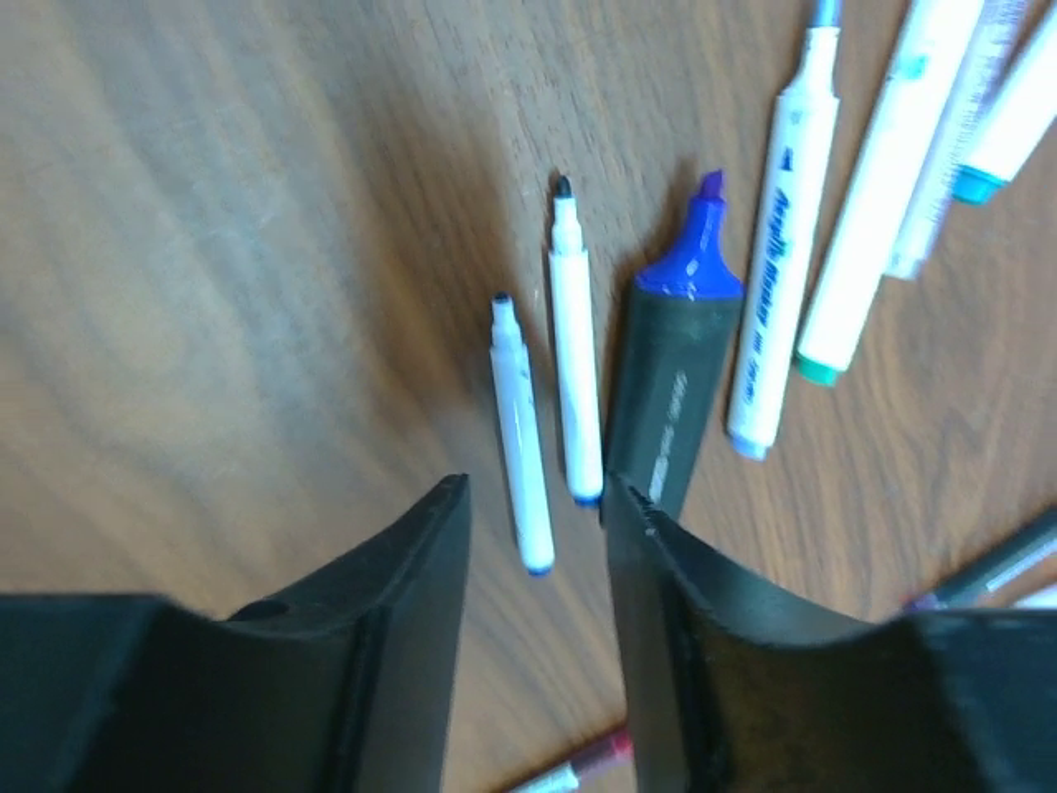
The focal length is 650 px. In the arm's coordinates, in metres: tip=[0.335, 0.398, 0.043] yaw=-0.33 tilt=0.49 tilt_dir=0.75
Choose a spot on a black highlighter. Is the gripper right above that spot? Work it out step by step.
Black highlighter: at (684, 301)
Spot straight below the gripper: (515, 438)
Error right in the image ≈ 0.037 m
Error up in the image ≈ 0.038 m
Image right, in the arm's axes = (cos(yaw), sin(yaw)) = (cos(-0.33), sin(-0.33)) = (0.946, -0.324)
Image up, in the arm's axes = (-sin(yaw), cos(yaw)) = (0.324, 0.946)
Move = error right × image right + error up × image up = 0.037 × (0.946, -0.324) + 0.038 × (0.324, 0.946) = (0.047, 0.024) m
New position = tip + move = (0.335, 0.398) + (0.047, 0.024) = (0.382, 0.422) m
Length of the move = √(0.047² + 0.024²) = 0.053 m
Lined up (within 0.02 m)? 0.053 ≥ 0.02, so no
